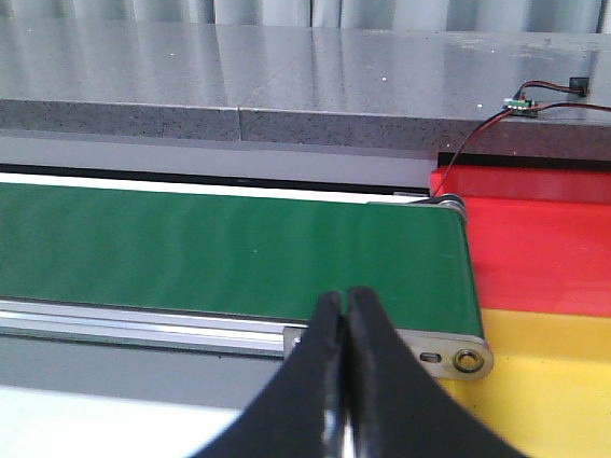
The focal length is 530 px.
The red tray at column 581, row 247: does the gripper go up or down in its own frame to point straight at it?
Down.

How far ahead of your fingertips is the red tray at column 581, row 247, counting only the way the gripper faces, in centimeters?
34.9 centimeters.

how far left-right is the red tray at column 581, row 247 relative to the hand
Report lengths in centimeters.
21.7 centimeters right.

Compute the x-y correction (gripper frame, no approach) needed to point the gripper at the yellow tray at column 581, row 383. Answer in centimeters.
15.1 centimeters right, 17.0 centimeters down.

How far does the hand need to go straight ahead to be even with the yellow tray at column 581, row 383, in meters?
0.183 meters.

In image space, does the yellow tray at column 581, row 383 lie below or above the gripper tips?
Below.

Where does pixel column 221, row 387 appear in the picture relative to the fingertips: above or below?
Below.

